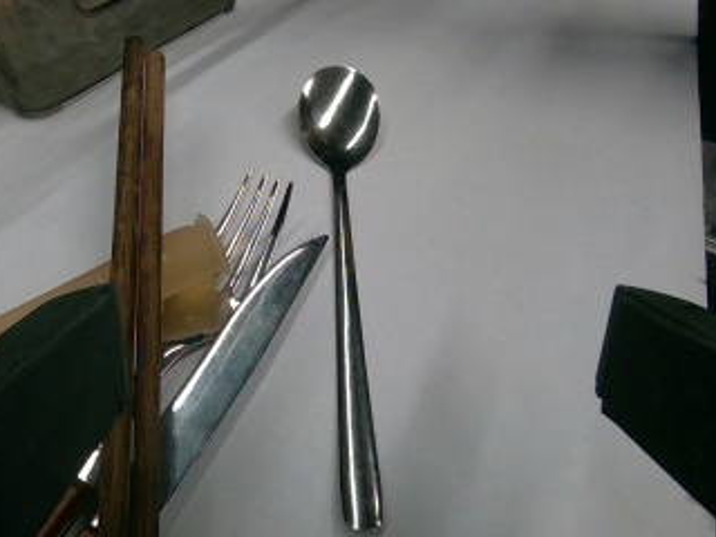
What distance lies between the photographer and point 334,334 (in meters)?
0.15

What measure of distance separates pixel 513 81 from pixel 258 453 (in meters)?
0.24

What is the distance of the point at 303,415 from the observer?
0.14 meters

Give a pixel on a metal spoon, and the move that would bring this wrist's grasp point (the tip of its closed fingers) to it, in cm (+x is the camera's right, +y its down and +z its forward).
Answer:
(343, 278), offset (-0.5, -0.4, 5.2)

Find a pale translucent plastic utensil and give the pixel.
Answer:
[180, 269]

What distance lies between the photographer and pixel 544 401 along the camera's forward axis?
152mm

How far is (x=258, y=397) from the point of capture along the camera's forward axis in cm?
13.5

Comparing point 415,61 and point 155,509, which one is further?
point 415,61

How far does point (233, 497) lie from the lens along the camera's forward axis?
0.385ft

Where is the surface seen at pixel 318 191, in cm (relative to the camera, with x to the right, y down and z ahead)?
(-1.6, -3.1, 19.4)

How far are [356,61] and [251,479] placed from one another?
22.2 cm

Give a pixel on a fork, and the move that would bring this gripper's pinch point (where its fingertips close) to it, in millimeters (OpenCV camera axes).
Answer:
(258, 220), offset (-37, -25, 64)

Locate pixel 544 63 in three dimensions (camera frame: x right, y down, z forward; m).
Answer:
(0.111, -0.122, 0.299)

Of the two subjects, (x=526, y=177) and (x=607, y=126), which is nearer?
(x=526, y=177)

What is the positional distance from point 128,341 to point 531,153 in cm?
19.8

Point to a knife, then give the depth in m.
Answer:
[236, 345], 0.140 m

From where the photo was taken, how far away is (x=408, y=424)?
13.9cm

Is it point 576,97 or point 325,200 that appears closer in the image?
point 325,200

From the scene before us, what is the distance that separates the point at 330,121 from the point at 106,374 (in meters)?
0.15

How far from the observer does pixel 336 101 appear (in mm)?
207

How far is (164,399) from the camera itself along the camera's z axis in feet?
0.42
